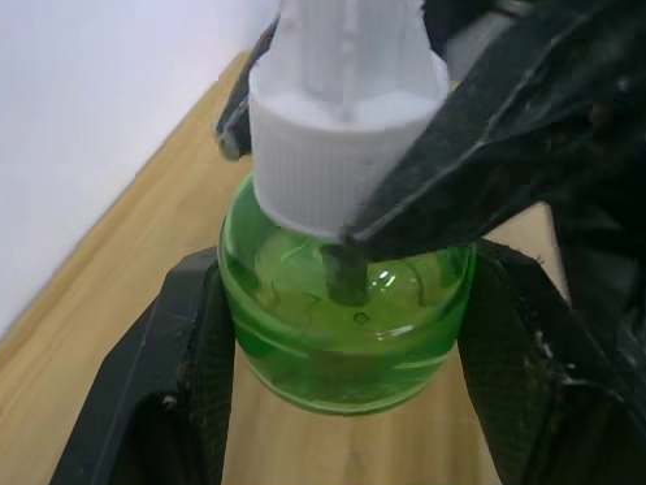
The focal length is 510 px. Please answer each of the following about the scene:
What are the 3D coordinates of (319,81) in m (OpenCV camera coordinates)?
(0.000, -0.019, 0.059)

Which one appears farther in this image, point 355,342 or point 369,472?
point 369,472

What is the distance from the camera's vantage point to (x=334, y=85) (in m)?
0.059

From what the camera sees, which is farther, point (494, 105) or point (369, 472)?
point (369, 472)

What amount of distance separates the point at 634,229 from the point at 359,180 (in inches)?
39.01

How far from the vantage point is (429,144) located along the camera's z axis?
6.2 cm

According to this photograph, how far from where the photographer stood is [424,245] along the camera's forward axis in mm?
67

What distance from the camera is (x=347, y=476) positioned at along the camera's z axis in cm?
25.0

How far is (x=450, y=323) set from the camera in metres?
0.080

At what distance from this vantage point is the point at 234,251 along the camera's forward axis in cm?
7.7

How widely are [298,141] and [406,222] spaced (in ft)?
0.054

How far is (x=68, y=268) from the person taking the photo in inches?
13.21

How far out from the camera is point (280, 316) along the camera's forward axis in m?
0.075

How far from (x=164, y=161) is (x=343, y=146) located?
16.03 inches

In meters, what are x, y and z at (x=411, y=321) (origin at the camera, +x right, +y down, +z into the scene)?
(0.013, 0.012, 0.075)

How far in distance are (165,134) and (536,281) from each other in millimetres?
466

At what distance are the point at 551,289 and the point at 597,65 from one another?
3.1 cm

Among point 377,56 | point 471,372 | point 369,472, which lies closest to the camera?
point 377,56

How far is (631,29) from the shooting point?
6.6 centimetres

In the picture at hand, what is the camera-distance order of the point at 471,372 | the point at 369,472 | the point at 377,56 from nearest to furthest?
the point at 377,56
the point at 471,372
the point at 369,472

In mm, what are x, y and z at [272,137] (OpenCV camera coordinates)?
(-6, -13, 63)
